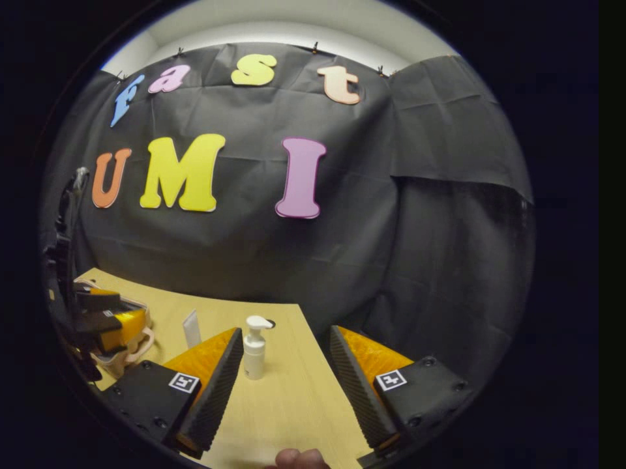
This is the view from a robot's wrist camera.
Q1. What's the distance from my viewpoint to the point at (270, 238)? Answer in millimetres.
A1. 749 millimetres.

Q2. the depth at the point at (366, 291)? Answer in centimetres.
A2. 88.7 centimetres.

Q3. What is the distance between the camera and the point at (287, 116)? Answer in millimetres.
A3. 697 millimetres.

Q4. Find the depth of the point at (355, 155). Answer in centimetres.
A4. 80.0 centimetres.

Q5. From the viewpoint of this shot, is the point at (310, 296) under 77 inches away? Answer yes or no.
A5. Yes.

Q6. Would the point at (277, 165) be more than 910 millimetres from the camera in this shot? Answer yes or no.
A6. No.

